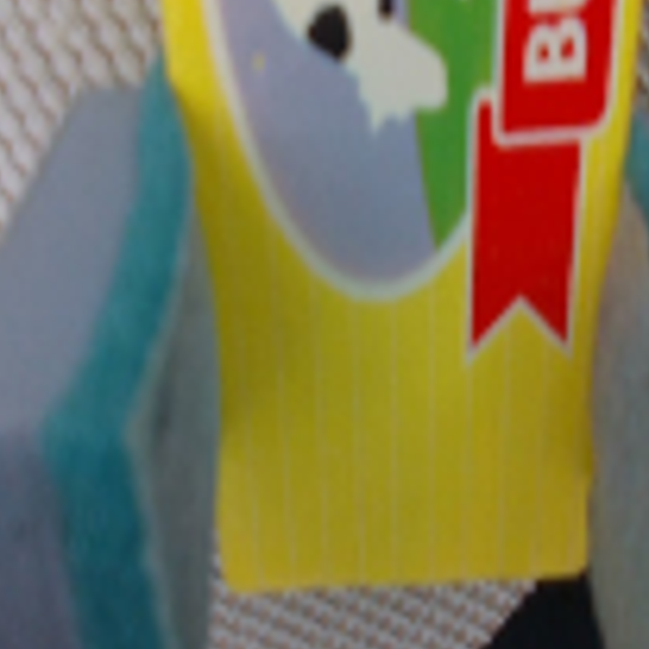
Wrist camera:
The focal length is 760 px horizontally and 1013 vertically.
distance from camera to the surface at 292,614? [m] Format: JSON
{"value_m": 0.096}
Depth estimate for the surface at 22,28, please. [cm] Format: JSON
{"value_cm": 7.6}
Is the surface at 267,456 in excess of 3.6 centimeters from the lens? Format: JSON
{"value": true}
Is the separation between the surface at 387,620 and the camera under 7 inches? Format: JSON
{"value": true}
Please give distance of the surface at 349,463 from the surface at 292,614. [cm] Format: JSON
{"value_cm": 4.1}
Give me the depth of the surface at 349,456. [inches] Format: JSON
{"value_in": 2.4}
